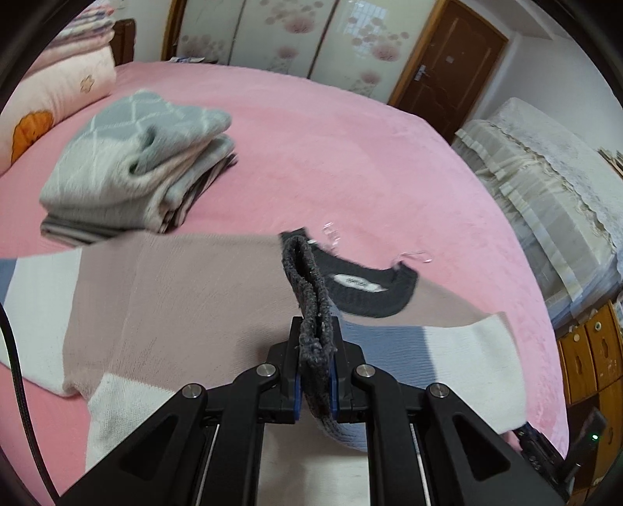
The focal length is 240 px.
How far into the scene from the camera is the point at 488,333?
256 millimetres

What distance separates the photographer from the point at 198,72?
79.5 centimetres

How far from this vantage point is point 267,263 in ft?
0.748

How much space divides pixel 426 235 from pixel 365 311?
0.667ft

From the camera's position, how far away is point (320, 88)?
0.934 metres

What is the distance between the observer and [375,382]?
0.068 metres

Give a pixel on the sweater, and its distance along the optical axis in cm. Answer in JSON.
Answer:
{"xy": [187, 295], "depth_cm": 18.6}

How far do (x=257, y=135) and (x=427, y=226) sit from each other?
14.42 inches

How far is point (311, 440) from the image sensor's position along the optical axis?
14.7 cm

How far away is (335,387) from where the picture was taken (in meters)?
0.069

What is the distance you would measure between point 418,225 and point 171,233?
361 millimetres

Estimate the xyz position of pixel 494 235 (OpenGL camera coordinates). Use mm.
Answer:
(456, 71, -464)

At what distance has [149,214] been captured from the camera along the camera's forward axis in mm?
189

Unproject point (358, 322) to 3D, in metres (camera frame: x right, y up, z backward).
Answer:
(0.046, -0.056, -0.225)

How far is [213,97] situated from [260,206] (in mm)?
559

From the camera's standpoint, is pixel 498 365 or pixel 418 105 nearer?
pixel 498 365

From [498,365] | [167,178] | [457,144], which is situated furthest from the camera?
[457,144]

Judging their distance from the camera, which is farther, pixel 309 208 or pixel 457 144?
pixel 457 144
